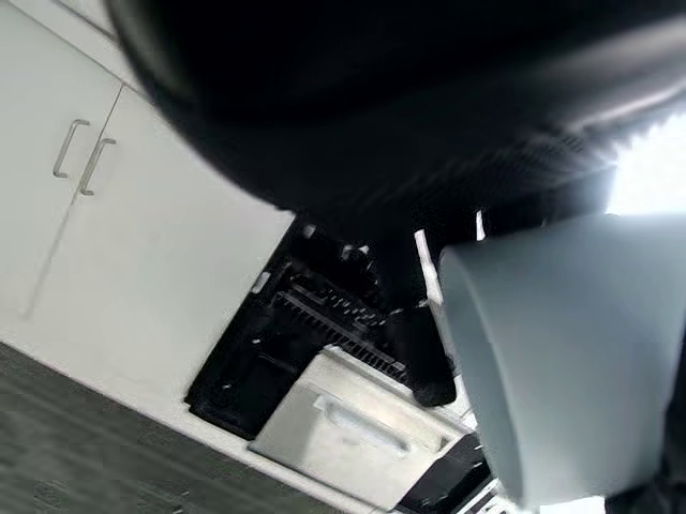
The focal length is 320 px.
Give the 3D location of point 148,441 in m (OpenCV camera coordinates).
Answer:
(-0.660, 0.542, 1.018)

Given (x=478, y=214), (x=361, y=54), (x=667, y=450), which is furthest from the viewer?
(x=478, y=214)

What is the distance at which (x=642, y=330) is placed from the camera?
2.46 inches

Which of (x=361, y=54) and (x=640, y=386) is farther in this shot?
(x=640, y=386)

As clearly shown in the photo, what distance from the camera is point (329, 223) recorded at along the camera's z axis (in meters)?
0.072

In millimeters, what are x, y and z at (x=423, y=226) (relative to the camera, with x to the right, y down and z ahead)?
(17, -11, 82)

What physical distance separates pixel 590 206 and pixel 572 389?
39 millimetres

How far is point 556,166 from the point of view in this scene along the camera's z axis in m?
0.065

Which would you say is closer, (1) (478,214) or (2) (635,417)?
(2) (635,417)

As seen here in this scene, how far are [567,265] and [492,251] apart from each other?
16 mm

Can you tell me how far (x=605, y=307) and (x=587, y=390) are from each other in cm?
1.7

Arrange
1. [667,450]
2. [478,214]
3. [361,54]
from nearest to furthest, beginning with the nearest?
[361,54]
[667,450]
[478,214]

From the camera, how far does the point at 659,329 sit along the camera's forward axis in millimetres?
62

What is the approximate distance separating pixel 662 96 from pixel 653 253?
0.088 ft

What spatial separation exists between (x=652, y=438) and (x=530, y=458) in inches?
0.89

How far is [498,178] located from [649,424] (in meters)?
0.056

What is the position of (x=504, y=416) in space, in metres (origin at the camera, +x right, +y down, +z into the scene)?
(0.033, 0.033, 0.074)

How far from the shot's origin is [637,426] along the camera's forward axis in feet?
0.207

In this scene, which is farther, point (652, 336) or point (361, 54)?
point (652, 336)

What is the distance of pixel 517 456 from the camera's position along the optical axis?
0.071 metres

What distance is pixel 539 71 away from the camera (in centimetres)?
4.3

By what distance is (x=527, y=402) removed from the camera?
66 mm

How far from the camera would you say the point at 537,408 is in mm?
66
